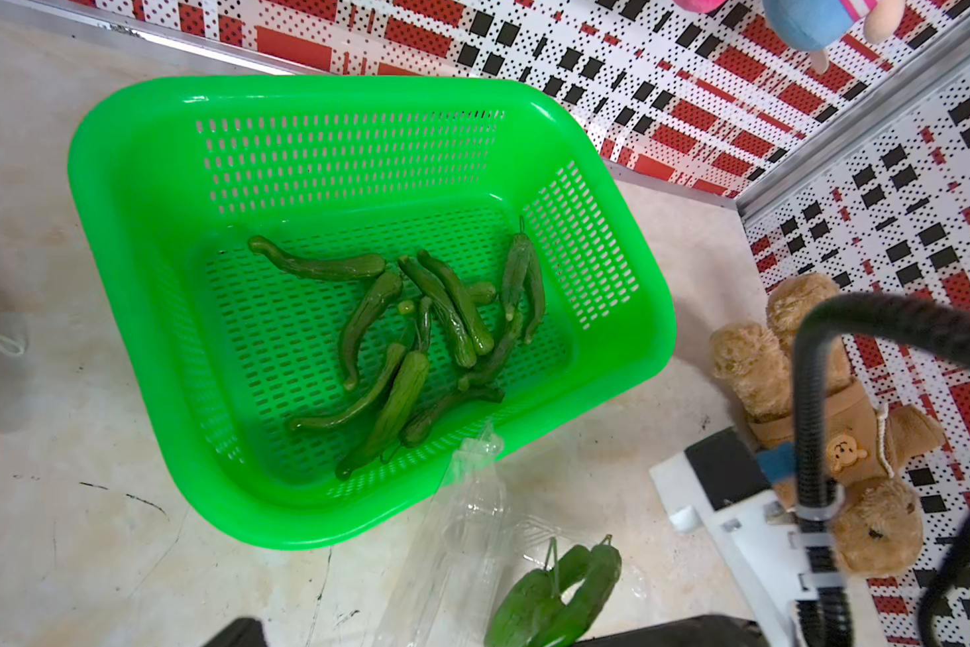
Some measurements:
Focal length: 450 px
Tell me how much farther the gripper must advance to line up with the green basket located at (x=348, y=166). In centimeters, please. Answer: 33.1 cm
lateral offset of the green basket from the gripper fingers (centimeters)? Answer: left 10.2 cm
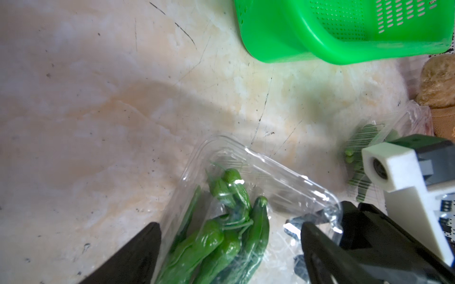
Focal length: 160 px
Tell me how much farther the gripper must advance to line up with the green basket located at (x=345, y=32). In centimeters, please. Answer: 26.2 cm
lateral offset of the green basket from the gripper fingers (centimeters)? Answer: right 19.9 cm
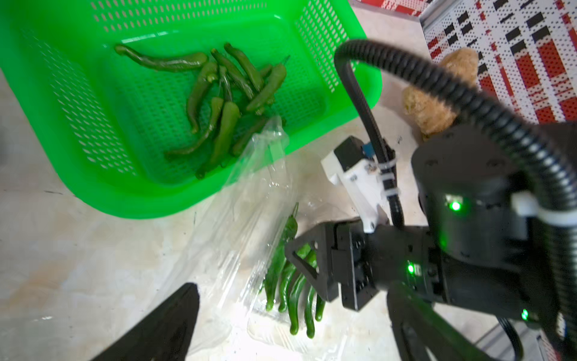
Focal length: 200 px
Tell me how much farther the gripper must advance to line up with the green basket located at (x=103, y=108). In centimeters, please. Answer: 18.3 cm
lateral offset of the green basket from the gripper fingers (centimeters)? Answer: left 22.0 cm
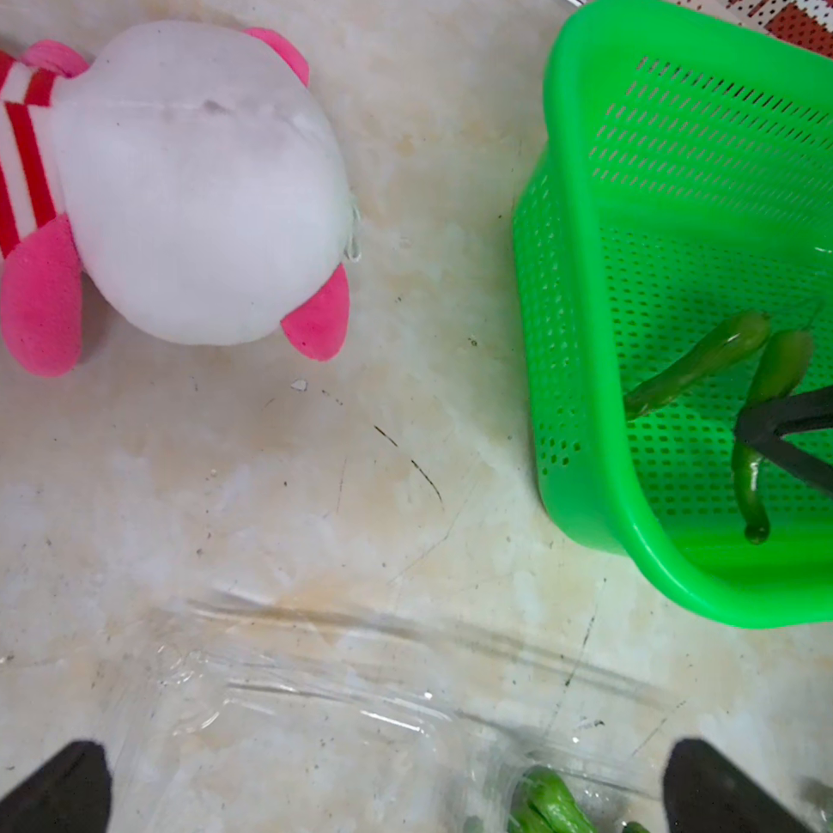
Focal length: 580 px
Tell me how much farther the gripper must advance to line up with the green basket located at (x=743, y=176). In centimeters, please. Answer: 33.0 cm
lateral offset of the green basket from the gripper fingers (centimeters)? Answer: right 22.5 cm
